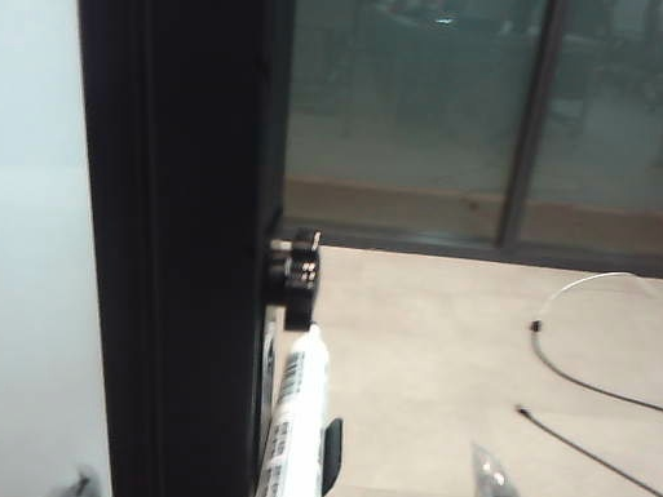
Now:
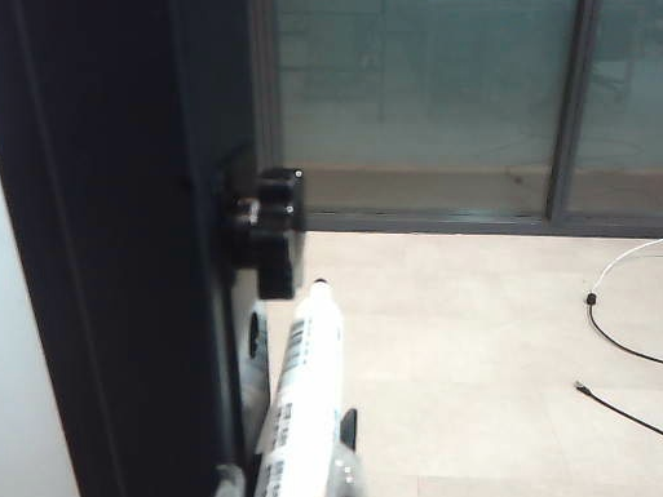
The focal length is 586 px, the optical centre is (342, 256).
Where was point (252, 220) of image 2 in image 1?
[286, 272]
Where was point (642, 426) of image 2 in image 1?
[576, 450]
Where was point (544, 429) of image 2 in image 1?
[484, 448]
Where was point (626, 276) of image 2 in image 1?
[569, 305]
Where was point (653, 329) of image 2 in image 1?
[591, 358]
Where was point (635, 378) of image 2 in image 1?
[571, 403]
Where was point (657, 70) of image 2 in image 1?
[609, 113]
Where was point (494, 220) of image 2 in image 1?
[449, 242]
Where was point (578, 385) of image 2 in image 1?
[519, 407]
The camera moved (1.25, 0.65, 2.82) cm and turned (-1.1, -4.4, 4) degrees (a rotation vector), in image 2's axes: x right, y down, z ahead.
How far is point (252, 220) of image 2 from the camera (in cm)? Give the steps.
Match in image 1: (286, 272)
Lens distortion: small
With the camera's turn undone = (286, 272) rotated by (1.1, 4.4, -4) degrees = (332, 263)
Disparity in x = 332 − 252 = 80 px
Pixels from centre = 332 − 342 = -10 px
Depth = (focal length × move right − pixels from centre × move ahead) / disparity = (586 × 1.25 − (-10) × 2.82) / 80 = (732.5 − (-28.2)) / 80 = 760.7 / 80 = 9.5 cm
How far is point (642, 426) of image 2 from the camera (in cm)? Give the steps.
Match in image 1: (576, 450)
Lens distortion: small
With the camera's turn undone = (576, 450) rotated by (1.1, 4.4, -4) degrees = (641, 425)
Disparity in x = 641 − 642 = -1 px, too small to triangulate
Estimated depth ≈ 130.6 cm
